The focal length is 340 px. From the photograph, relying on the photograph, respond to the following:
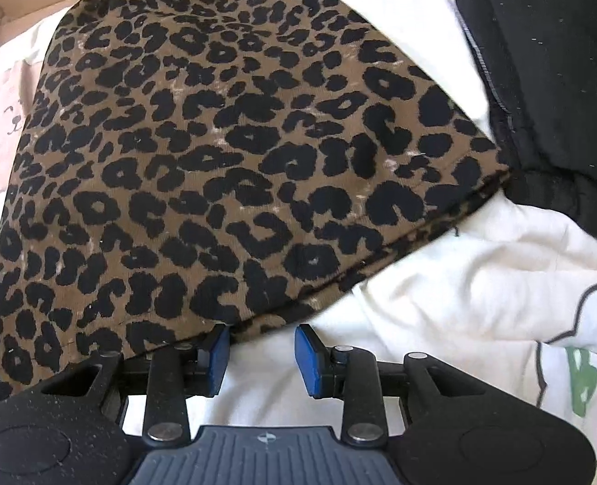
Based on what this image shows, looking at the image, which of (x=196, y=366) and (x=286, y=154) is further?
(x=286, y=154)

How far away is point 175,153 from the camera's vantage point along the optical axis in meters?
0.196

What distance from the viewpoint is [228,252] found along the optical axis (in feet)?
0.573

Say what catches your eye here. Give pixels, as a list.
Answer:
- black garment (555, 79)

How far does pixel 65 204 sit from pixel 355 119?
7.56 inches

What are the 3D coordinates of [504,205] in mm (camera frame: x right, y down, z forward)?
(123, -22, 173)

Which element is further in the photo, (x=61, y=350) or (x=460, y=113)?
(x=460, y=113)

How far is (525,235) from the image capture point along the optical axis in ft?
0.537

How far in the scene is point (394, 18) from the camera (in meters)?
0.236

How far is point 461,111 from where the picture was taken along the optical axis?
0.605 ft

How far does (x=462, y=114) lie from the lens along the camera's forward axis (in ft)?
0.603

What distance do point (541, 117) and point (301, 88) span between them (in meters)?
0.162

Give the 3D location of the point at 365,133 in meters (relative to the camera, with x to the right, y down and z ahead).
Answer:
(0.039, -0.062, 0.186)

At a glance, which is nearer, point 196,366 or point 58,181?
point 196,366

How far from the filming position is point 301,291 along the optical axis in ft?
0.553

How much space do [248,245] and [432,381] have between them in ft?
0.401

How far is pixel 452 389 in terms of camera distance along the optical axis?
0.071m
